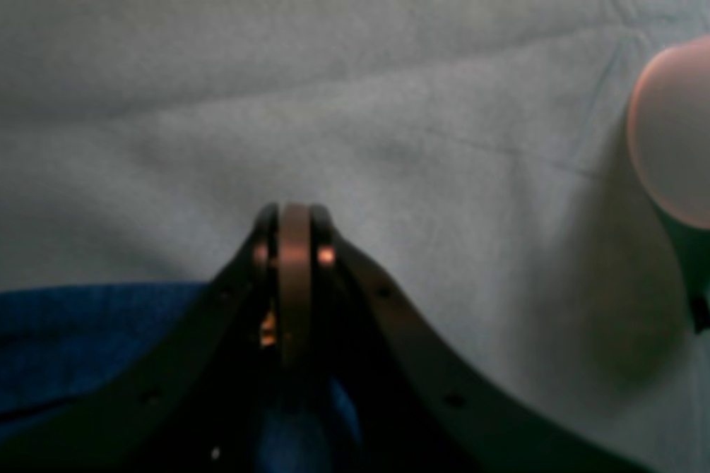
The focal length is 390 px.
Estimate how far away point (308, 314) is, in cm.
9.8
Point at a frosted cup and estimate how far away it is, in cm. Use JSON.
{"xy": [690, 122], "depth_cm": 14.5}
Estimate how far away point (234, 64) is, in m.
0.147
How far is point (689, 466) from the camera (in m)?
0.165
